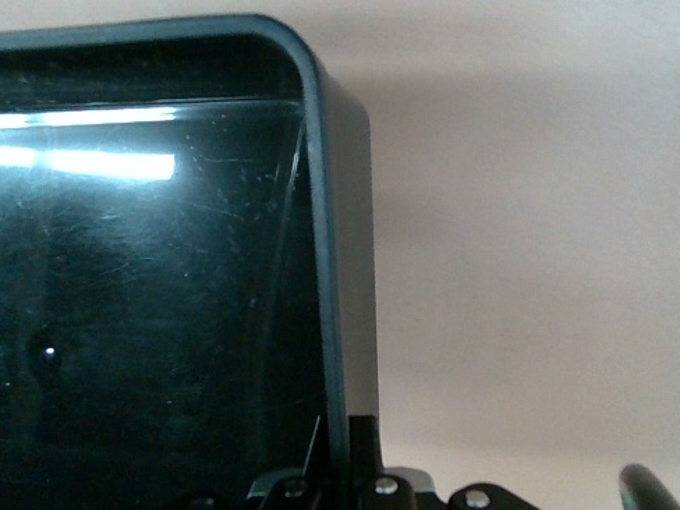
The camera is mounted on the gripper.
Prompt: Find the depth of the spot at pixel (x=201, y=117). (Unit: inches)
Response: approx. 7.9 inches

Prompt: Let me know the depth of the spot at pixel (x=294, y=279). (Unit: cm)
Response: approx. 21.4 centimeters

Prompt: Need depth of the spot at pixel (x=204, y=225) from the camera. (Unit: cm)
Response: approx. 21.6 centimeters

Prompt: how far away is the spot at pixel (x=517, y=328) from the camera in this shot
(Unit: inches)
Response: approx. 13.7 inches

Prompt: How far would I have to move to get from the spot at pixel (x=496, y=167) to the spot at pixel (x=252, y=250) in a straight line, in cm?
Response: approx. 16.5 centimeters

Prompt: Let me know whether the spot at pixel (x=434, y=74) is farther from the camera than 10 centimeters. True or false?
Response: true

